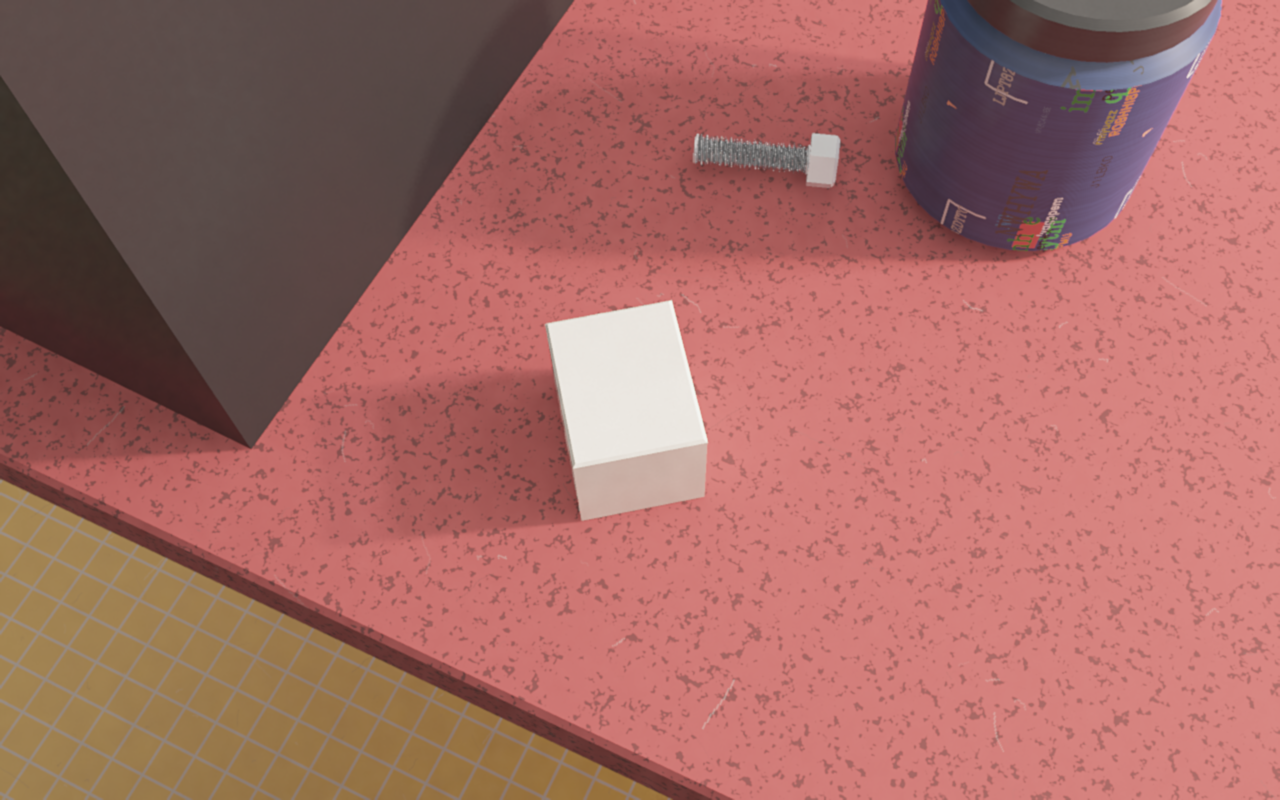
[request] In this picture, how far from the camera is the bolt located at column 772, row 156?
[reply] 41.3 cm
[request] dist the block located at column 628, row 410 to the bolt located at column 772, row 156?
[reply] 11.9 cm
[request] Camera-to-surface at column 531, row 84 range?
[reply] 44.4 cm
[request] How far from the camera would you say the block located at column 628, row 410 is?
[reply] 34.0 cm
